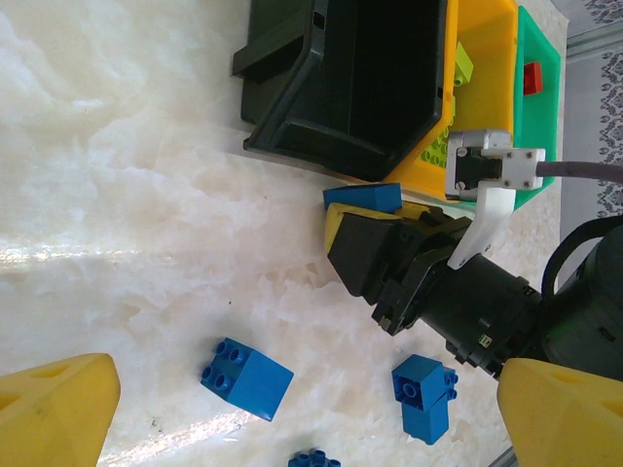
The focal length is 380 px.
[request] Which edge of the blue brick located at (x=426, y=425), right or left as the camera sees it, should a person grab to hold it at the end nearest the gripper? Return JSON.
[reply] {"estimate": "left"}
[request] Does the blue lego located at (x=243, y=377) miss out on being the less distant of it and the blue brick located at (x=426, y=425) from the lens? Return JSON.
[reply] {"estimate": "no"}
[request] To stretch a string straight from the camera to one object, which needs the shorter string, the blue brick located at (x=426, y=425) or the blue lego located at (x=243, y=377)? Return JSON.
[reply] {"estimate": "the blue lego"}
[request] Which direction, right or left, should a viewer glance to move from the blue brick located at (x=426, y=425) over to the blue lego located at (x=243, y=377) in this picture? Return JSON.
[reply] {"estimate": "left"}
